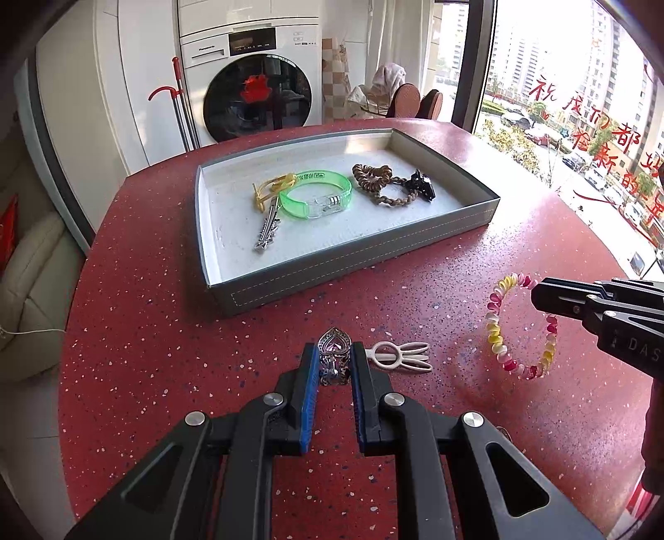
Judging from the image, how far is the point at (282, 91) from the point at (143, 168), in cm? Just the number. 69.1
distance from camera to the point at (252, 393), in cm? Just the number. 14.2
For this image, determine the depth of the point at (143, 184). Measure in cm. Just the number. 32.0
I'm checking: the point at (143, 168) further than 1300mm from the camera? No
